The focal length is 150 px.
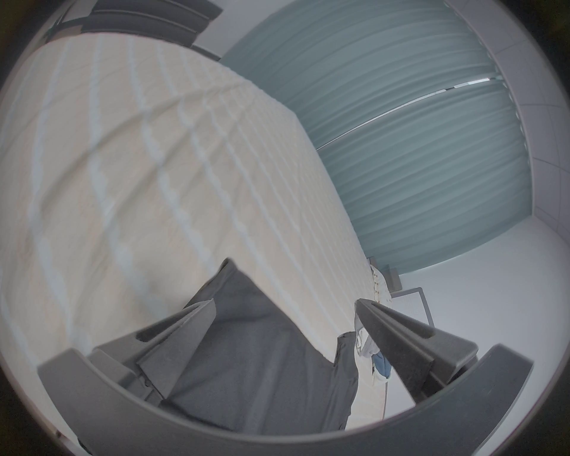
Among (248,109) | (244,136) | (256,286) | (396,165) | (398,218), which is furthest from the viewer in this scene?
(398,218)

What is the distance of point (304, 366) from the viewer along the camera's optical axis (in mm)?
224

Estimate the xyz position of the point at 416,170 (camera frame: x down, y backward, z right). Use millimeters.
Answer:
(-533, -1086, 1221)

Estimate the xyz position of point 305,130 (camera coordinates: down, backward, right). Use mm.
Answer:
(-931, -1303, 208)

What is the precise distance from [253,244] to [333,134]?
4.671 ft

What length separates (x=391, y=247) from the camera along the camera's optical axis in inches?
59.07

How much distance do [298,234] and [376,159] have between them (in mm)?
1318

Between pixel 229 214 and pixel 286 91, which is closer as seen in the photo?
pixel 229 214

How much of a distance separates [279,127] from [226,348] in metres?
0.70

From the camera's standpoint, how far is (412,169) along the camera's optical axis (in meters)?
1.10

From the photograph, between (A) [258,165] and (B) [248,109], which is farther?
(B) [248,109]

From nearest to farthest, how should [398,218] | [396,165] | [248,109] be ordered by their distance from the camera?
[248,109] < [396,165] < [398,218]

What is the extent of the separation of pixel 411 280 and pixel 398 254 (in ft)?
1.15

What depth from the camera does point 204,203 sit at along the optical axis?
0.641ft

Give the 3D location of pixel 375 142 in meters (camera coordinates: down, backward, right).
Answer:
(-0.772, -1.140, 0.825)

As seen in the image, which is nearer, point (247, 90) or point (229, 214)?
point (229, 214)

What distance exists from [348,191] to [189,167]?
1469 mm

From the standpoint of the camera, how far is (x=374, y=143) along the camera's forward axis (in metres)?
1.15

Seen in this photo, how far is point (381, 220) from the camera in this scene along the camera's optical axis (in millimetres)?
1415

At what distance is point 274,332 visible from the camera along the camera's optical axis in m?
0.21

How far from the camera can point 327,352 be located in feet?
1.00

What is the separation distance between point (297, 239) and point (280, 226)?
64mm

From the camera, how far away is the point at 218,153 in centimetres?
24.2
